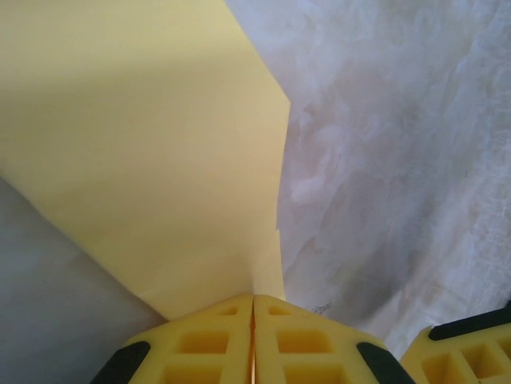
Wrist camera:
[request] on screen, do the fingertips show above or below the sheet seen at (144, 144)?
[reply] below
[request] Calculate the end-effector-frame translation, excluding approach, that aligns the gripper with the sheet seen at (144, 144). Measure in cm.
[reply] left by 2.3 and up by 5.2
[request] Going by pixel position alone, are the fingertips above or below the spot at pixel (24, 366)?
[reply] above
